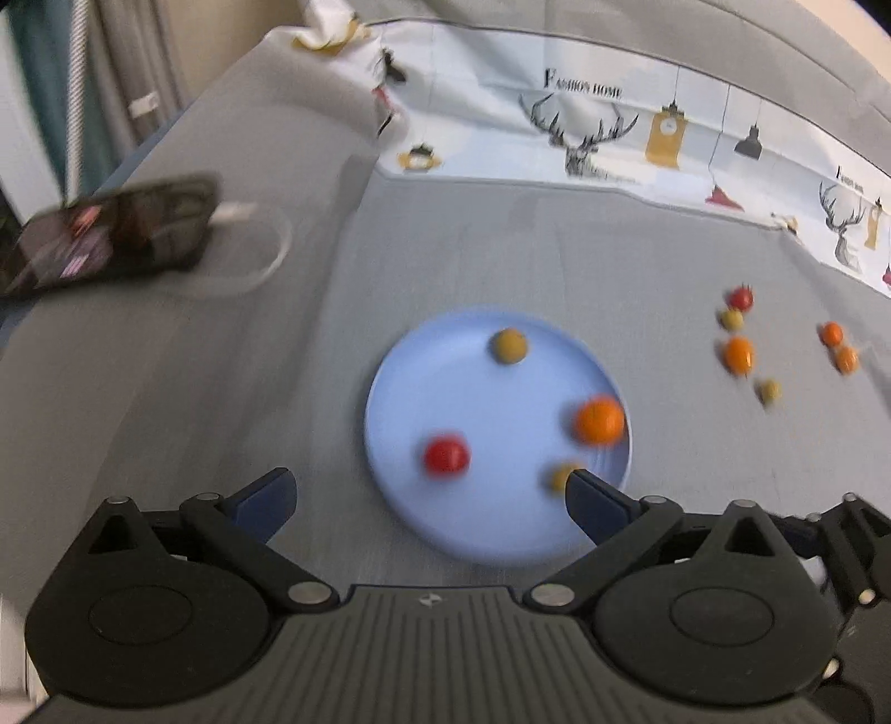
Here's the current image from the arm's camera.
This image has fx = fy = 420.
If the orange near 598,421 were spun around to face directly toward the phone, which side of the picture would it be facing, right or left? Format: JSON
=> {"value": "left"}
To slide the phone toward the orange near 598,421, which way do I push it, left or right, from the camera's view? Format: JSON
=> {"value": "right"}
